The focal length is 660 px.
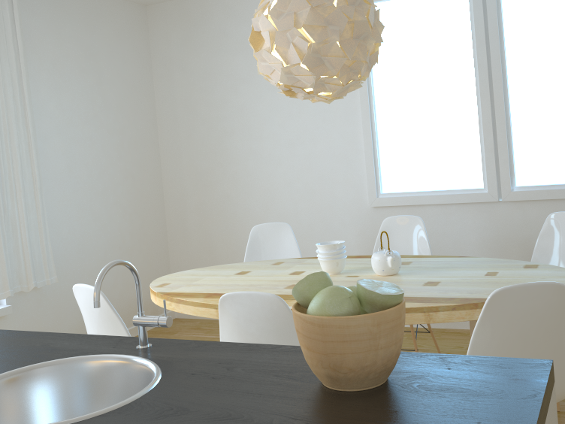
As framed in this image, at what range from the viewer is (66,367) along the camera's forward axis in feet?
4.98

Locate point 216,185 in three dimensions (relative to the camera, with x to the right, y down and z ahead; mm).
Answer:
(-544, -223, 5528)

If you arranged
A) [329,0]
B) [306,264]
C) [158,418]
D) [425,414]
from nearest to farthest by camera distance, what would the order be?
[425,414] < [158,418] < [329,0] < [306,264]

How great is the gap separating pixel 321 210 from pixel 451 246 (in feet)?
3.34

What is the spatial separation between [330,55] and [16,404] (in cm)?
195

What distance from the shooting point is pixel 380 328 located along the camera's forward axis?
44.5 inches

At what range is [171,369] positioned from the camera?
54.7 inches

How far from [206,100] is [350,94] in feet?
4.18

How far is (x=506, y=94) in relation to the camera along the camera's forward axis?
437cm

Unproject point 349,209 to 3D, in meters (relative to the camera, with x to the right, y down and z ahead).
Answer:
(0.51, -0.02, 5.02)

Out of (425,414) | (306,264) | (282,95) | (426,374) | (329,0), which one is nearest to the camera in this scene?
(425,414)

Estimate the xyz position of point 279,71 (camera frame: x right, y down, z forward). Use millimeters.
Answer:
(-12, -636, 2986)

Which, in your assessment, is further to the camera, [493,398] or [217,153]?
[217,153]

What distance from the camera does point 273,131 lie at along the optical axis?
5.23 meters

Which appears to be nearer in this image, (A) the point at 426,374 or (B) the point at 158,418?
(B) the point at 158,418

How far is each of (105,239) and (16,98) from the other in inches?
51.1

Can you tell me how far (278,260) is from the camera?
156 inches

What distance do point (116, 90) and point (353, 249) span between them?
2247 millimetres

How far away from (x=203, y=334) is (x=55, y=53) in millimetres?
2371

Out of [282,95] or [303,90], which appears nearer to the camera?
[303,90]

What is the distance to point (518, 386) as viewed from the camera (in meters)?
1.12

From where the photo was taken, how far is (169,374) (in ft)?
4.46

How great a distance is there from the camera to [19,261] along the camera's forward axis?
4.31 meters
